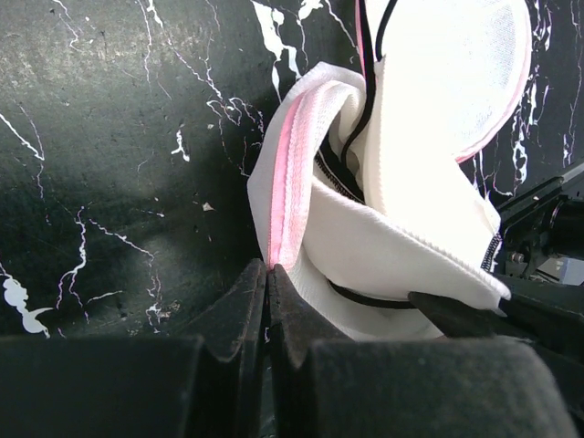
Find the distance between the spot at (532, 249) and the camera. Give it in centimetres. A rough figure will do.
42 cm
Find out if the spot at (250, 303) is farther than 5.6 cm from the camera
Yes
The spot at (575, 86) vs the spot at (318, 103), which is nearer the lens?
The spot at (318, 103)
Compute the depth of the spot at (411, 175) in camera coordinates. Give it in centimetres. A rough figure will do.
19 cm
